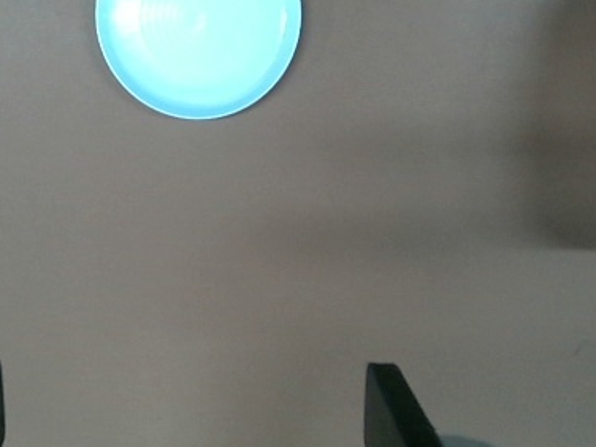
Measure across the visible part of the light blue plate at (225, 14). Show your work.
Actual size ≈ 18.5 cm
Edge pixels: (97, 14), (300, 14)
Size in pixels = 300 - 97 = 203 px
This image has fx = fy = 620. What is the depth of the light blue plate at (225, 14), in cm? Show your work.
Depth = focal length * actual size / size in pixels = 620 * 18.5 / 203 = 56.5 cm
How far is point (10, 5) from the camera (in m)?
0.574
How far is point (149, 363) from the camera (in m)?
0.629
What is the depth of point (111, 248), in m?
0.610
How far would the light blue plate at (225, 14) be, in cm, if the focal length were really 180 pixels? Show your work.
Depth = focal length * actual size / size in pixels = 180 * 18.5 / 203 = 16.4 cm
